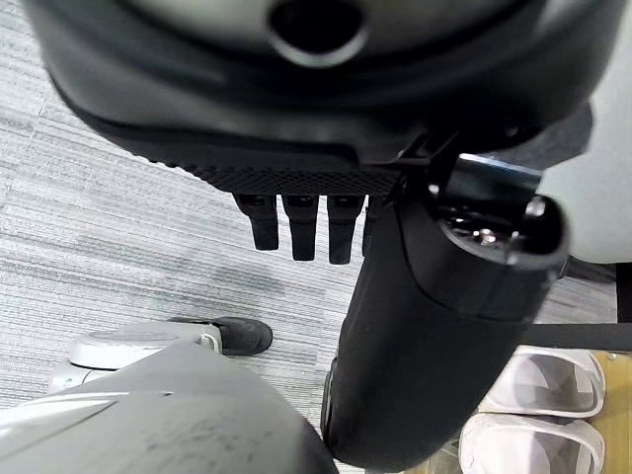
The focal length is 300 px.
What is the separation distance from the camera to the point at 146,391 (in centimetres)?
12.4

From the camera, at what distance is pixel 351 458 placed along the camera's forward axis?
86mm

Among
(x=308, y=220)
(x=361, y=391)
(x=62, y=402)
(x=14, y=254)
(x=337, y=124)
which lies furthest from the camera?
(x=14, y=254)

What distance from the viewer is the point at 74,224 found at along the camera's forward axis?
493 millimetres

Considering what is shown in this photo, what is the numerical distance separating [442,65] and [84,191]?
0.631m

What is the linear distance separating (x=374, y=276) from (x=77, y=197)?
61.9cm

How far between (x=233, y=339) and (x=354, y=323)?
1.616ft

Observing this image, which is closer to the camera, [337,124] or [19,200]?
[337,124]

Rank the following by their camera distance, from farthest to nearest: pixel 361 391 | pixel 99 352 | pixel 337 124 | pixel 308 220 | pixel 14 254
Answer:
pixel 14 254
pixel 99 352
pixel 308 220
pixel 361 391
pixel 337 124

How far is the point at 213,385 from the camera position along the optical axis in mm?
133

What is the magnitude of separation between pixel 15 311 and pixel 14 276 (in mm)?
56

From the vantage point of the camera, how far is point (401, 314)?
0.057 metres

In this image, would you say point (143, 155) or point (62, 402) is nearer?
point (143, 155)

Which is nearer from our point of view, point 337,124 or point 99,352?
point 337,124

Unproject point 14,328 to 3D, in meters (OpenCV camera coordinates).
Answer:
(-0.493, 0.124, 0.461)

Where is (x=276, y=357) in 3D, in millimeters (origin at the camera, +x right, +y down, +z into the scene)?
(-102, 204, 560)

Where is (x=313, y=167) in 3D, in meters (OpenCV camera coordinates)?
(-0.004, -0.018, 0.065)

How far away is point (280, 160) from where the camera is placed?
61 mm

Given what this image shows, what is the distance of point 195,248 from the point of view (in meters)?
0.536

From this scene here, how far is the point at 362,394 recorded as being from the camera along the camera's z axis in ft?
0.238

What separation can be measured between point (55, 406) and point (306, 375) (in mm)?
508

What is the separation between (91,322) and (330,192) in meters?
0.573

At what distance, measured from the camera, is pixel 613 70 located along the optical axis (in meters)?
0.423
